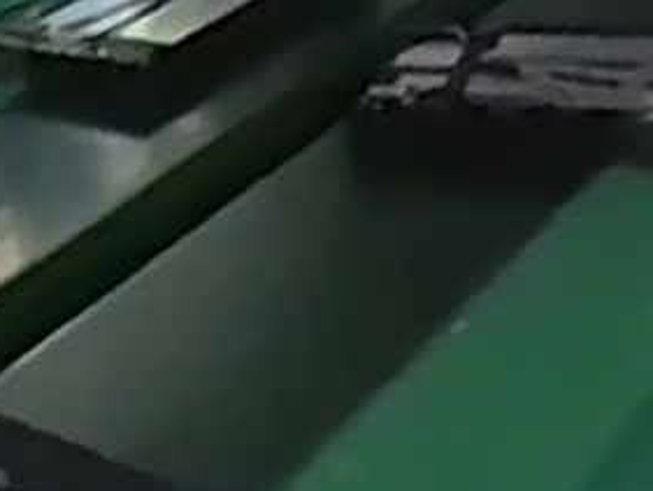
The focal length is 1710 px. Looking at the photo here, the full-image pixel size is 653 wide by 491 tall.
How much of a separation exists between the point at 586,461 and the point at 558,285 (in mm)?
189

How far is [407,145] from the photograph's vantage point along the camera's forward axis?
108.5cm

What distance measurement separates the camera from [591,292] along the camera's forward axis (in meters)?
0.867

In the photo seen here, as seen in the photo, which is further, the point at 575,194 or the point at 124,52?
the point at 124,52

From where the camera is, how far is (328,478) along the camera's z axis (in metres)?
0.730

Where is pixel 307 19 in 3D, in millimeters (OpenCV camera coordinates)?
(-20, -234, 1783)

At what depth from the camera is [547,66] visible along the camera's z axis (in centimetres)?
107.4

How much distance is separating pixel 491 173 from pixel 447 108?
0.067 m

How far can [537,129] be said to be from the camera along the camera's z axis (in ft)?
3.340

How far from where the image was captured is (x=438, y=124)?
1078 mm

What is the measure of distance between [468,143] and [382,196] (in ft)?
0.212

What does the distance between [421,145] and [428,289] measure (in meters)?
0.111

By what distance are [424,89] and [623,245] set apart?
0.221 m

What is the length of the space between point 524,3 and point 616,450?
76.3cm

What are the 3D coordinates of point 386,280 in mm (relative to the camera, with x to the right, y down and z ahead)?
(36, 21, 1034)

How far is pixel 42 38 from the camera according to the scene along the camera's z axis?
3.928 ft

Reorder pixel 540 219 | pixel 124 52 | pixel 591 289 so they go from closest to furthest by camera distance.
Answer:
pixel 591 289, pixel 540 219, pixel 124 52

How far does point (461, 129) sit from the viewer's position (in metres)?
1.061

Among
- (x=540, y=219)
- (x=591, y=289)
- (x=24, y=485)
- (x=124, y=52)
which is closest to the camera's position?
(x=24, y=485)

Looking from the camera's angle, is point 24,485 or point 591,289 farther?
point 591,289

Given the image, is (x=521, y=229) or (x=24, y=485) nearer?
(x=24, y=485)

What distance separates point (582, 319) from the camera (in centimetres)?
82.5

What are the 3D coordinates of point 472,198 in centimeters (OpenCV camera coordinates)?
(8.7, -2.8, 103.3)
